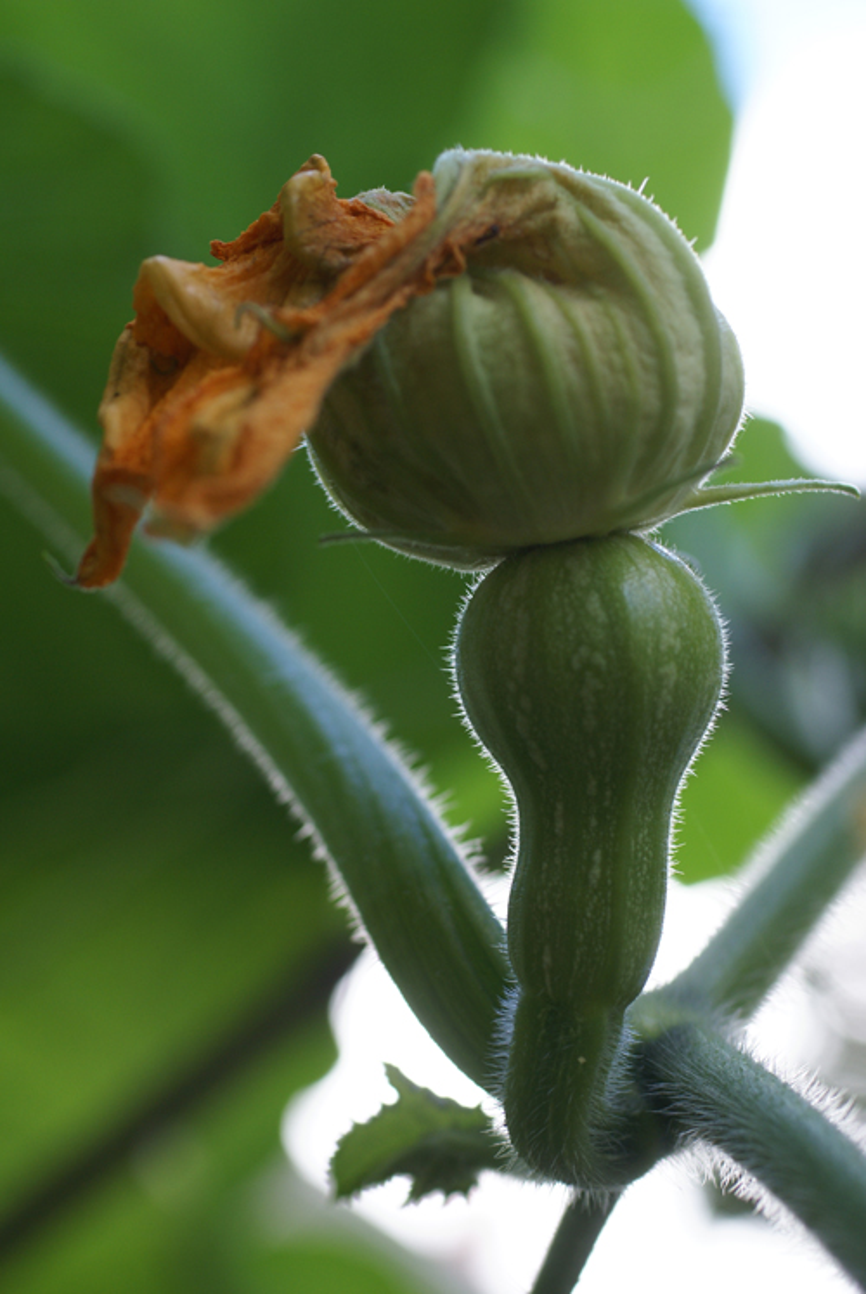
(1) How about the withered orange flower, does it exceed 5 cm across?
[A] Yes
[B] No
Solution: [B]
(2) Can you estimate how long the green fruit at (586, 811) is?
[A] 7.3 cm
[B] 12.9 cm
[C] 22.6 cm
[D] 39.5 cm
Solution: [A]
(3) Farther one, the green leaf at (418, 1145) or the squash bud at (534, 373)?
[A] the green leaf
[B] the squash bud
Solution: [A]
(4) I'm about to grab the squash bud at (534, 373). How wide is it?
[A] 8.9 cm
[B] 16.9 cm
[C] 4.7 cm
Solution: [C]
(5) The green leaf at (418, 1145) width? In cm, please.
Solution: 1.8 cm
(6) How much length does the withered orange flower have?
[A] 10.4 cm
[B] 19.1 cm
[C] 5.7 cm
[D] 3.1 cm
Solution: [C]
